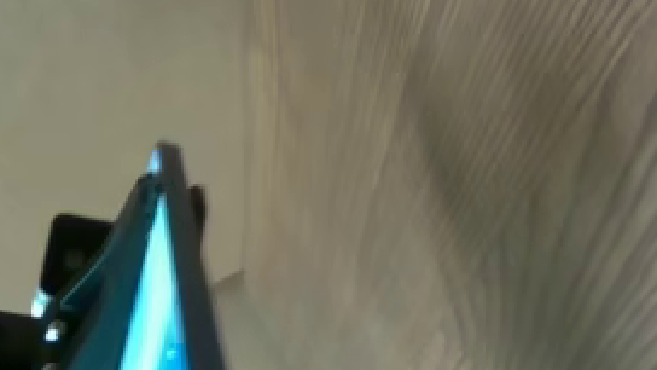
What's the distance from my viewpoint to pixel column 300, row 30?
approx. 50.5 cm

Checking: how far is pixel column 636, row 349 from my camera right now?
approx. 35.0 cm

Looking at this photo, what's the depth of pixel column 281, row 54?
approx. 55.0 cm

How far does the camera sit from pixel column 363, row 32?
approx. 43.8 cm

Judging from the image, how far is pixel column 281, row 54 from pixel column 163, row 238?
approx. 38.3 cm

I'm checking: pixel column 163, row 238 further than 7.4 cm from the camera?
yes

